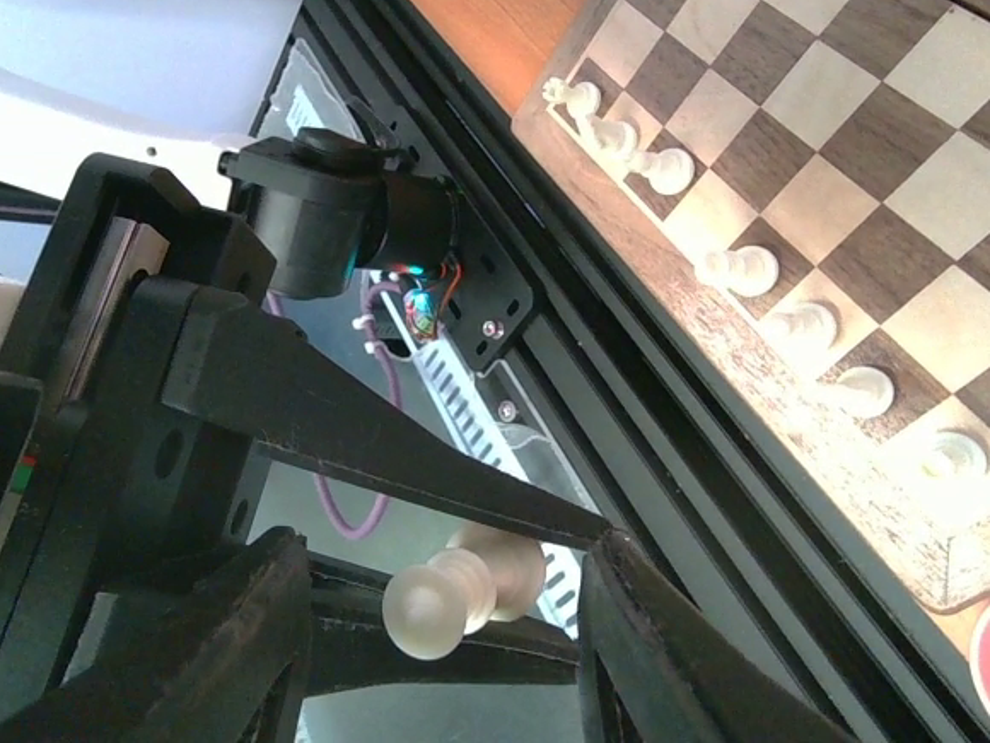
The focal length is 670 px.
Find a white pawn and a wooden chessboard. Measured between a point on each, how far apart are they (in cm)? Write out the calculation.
White pawn: pixel (748, 272), depth ~ 26.3 cm
Wooden chessboard: pixel (787, 52), depth ~ 25.5 cm
Gap in the image plane ~ 8.5 cm
Depth gap = 26.3 - 25.5 = 0.8 cm
Total distance = sqrt(gap in the image plane**2 + depth gap**2) = sqrt(8.5**2 + 0.8**2) = 8.5 cm
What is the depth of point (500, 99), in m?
0.406
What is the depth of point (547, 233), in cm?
40.4
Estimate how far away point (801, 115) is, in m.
0.251
